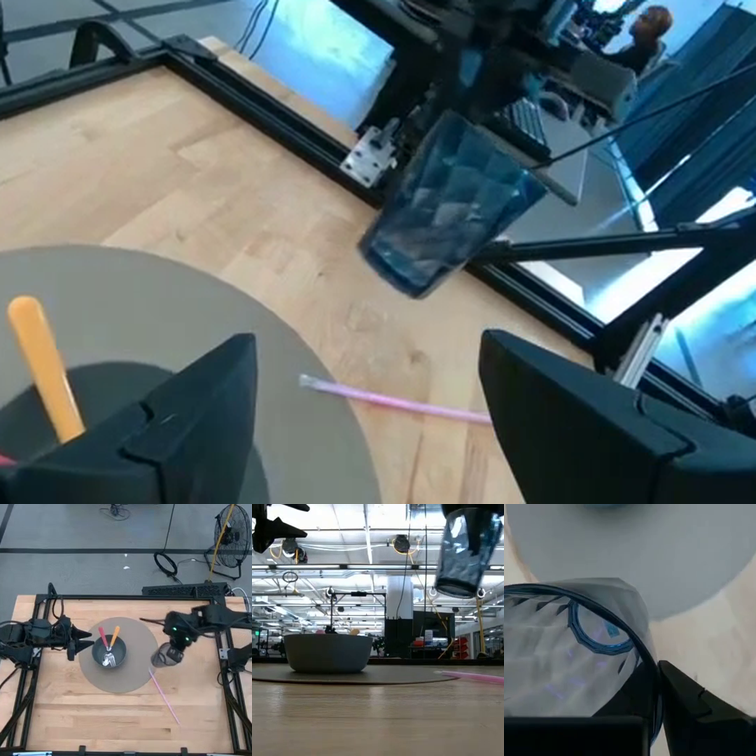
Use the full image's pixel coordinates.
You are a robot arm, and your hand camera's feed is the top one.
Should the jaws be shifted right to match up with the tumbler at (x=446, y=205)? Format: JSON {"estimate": true}
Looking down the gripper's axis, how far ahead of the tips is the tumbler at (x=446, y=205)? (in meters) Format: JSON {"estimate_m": 0.248}
